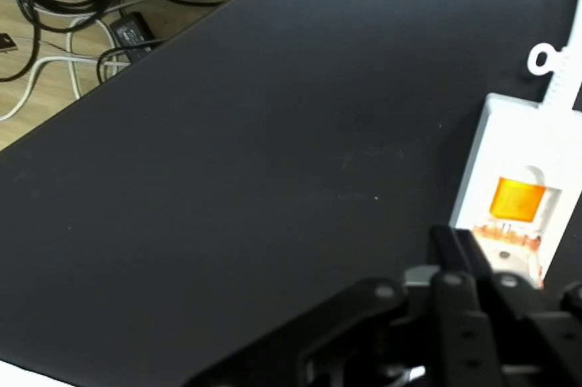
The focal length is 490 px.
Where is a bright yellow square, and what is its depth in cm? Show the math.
Position in the image: (518, 197)
Endpoints: (494, 197), (538, 206)
Apparent size = √((538 − 494)² + (206 − 197)²) = 45 px
Physical size ≈ 2.1 cm
Distance = focal length × physical size / apparent size = 490 × 2.1 / 45 = 22.9 cm
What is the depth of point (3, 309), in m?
0.389
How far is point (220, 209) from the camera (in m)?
0.308
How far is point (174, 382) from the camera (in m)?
0.391
